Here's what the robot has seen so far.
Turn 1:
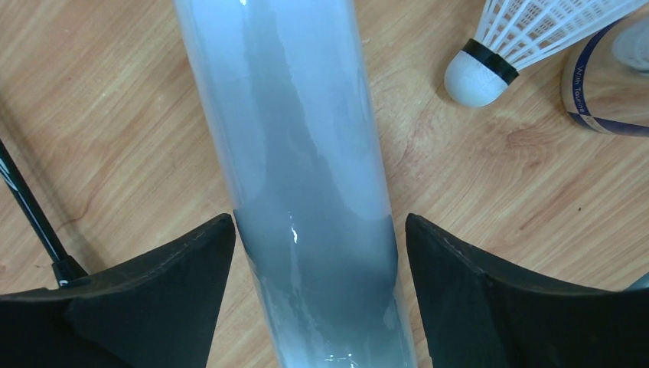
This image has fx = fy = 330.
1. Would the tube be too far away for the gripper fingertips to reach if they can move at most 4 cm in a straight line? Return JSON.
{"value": true}
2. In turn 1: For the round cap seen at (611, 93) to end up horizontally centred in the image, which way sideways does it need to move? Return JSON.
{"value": "left"}
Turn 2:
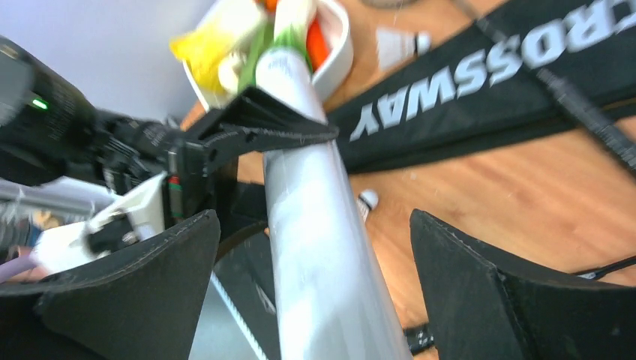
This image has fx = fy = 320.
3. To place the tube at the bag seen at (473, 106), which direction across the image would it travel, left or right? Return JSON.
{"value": "right"}
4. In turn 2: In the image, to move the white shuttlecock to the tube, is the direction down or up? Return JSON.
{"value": "down"}
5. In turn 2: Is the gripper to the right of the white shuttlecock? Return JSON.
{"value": false}
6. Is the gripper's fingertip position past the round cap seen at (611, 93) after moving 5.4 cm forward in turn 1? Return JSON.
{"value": true}
